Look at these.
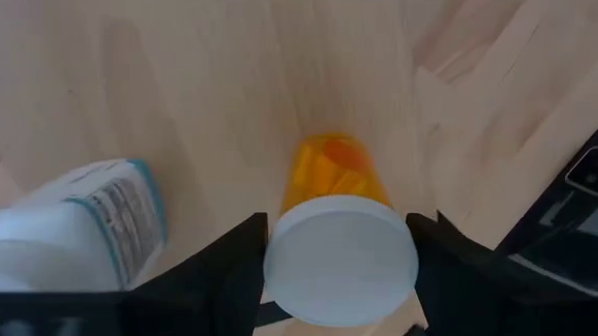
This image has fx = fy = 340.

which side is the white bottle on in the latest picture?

Left

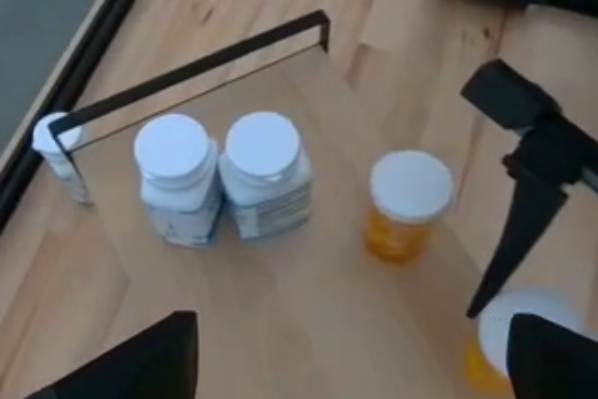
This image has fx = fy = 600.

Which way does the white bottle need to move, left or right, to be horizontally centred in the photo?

Right

